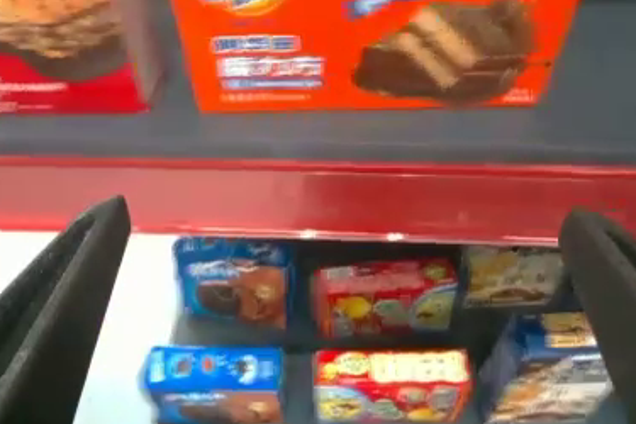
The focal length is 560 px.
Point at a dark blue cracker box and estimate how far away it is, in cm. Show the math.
Pixel: (211, 384)
Endpoints: (145, 386), (280, 386)
Size in the image = 280 - 145 = 135 px
True size ≈ 11.8 cm
Distance = focal length * true size / size in the image = 560 * 11.8 / 135 = 48.9 cm
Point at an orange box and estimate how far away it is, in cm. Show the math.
Pixel: (331, 24)
Endpoints: (180, 26), (569, 26)
Size in the image = 569 - 180 = 389 px
True size ≈ 15.9 cm
Distance = focal length * true size / size in the image = 560 * 15.9 / 389 = 22.9 cm
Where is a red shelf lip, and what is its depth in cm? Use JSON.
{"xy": [275, 197], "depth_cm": 24.9}
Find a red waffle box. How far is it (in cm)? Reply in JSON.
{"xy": [31, 5], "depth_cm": 21.4}
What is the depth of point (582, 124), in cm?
24.4
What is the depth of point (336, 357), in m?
0.496
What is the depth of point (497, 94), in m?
0.246
